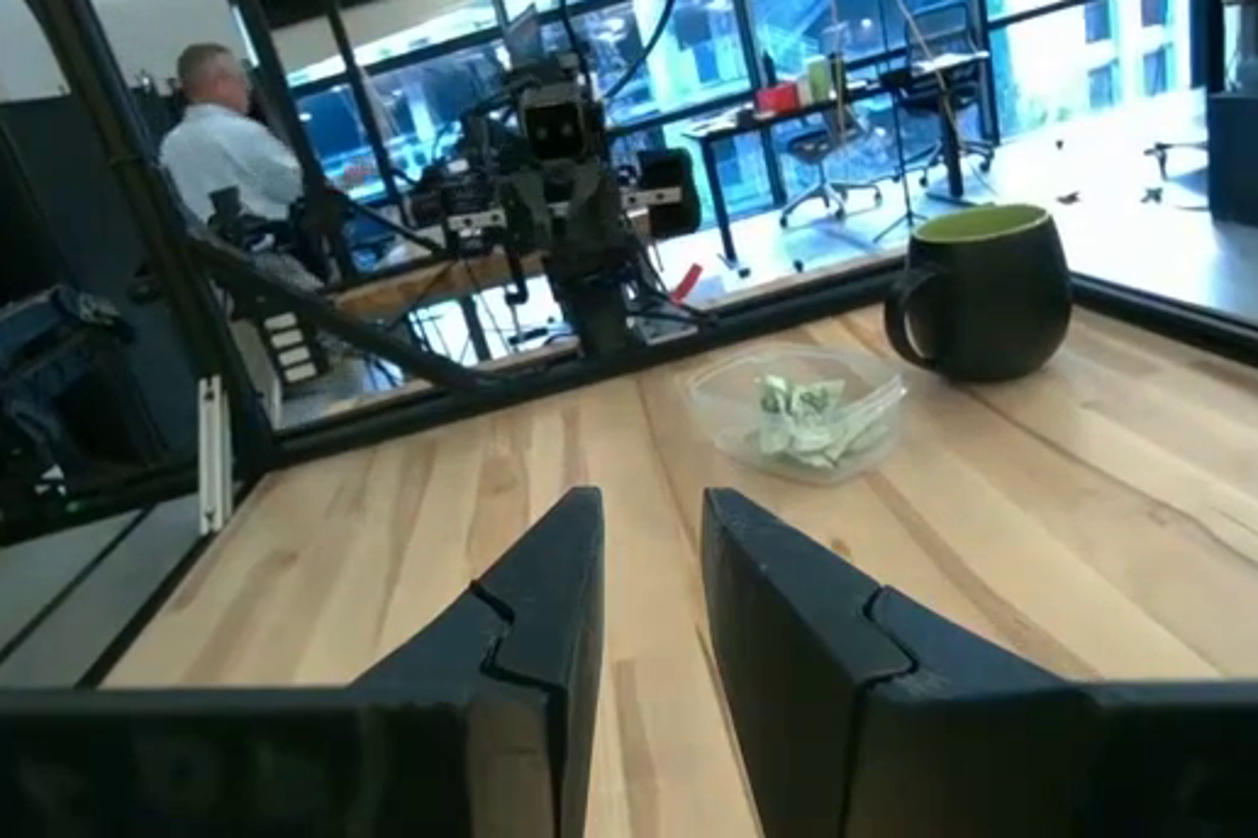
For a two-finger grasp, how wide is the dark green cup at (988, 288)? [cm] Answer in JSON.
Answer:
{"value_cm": 11.9}
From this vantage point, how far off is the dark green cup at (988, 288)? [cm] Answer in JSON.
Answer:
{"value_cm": 50.3}
